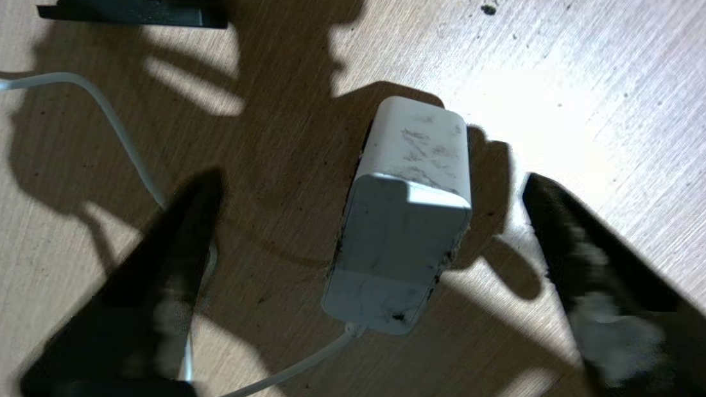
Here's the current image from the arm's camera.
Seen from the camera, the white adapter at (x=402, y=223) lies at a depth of 10.1 centimeters.
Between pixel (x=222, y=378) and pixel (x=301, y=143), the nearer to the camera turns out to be pixel (x=301, y=143).
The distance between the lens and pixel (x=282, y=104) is 16.5 centimeters.
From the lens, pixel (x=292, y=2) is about 15.3 centimeters away.
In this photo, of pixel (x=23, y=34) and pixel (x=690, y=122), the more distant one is pixel (x=23, y=34).
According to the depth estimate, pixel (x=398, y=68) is 15.4 centimeters from the camera.
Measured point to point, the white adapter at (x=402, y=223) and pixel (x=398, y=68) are 7.5 centimeters apart.
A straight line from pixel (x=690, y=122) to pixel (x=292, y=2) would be 14.6 centimeters long.
